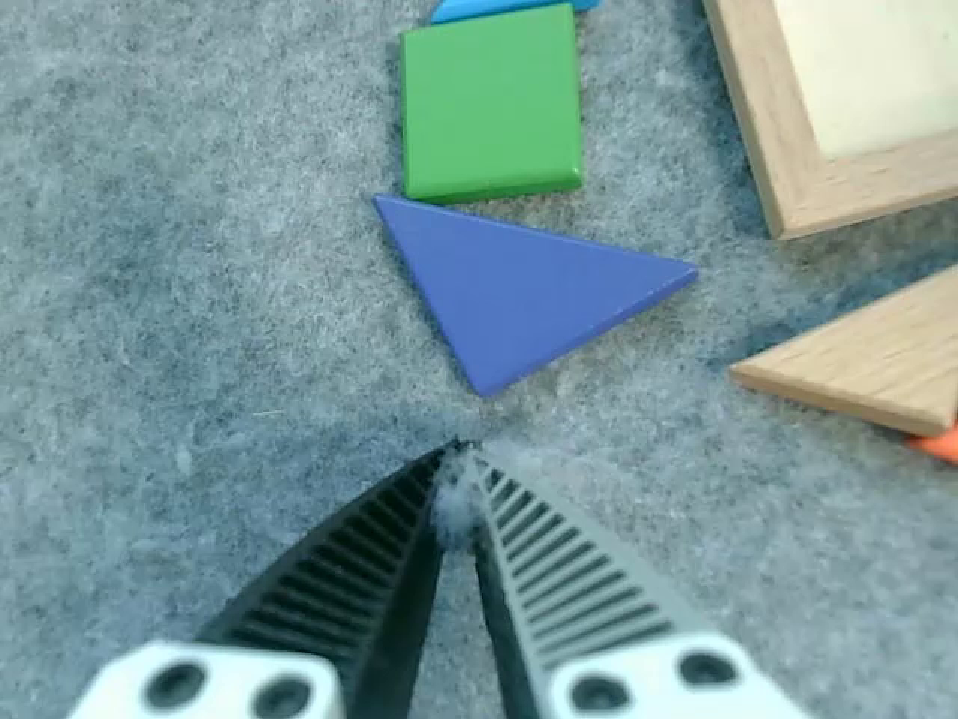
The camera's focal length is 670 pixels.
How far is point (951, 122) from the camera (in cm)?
12.0
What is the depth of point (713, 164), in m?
0.130
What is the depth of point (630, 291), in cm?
12.3
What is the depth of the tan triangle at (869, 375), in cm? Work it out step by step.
Actual size ≈ 2.0 cm
Edges: (843, 316), (892, 427)
Size in pixels = sqrt((892 - 843)^2 + (427 - 316)^2) = 121 px
Distance from the camera = focal length * actual size / size in pixels = 670 * 2.0 / 121 = 11.1 cm
